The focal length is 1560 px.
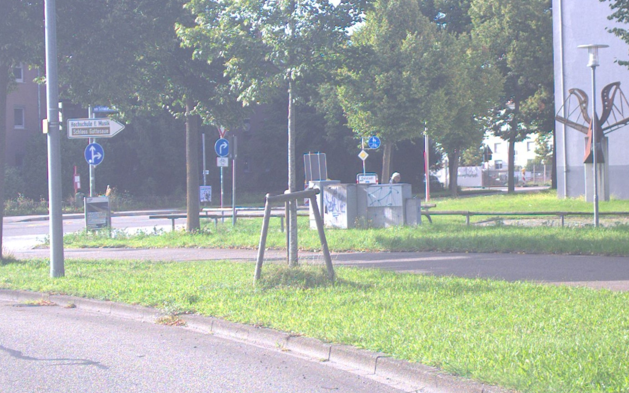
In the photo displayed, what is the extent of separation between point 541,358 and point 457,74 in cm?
6616

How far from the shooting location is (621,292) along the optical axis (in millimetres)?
17201

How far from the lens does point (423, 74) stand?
7432 cm

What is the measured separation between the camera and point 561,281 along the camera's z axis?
2013 cm

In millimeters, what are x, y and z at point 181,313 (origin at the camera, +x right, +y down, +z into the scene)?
(-1430, 1243, 16787)

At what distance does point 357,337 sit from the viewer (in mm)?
13213

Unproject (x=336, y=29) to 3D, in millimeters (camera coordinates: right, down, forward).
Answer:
(269, -2016, 18964)

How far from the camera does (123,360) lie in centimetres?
1317

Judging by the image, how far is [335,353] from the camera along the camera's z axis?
13.2m

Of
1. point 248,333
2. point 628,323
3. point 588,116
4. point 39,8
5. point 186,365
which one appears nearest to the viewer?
point 186,365

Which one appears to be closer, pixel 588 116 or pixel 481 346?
pixel 481 346

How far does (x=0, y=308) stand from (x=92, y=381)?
7551 millimetres

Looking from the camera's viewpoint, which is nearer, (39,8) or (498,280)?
(498,280)

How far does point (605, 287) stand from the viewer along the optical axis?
1900cm

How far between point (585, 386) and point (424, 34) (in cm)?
6577

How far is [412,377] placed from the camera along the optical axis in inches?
458

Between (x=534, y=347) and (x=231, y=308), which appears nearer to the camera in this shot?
(x=534, y=347)

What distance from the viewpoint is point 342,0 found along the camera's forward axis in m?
18.8

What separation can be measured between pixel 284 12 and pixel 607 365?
10.2 metres

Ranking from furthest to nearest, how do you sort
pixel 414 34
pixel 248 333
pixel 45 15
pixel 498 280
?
1. pixel 414 34
2. pixel 45 15
3. pixel 498 280
4. pixel 248 333

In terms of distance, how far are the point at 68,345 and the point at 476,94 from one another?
6398 cm

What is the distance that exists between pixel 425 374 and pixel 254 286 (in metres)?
8.04

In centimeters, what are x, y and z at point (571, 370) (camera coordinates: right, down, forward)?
(170, 114, 1034)
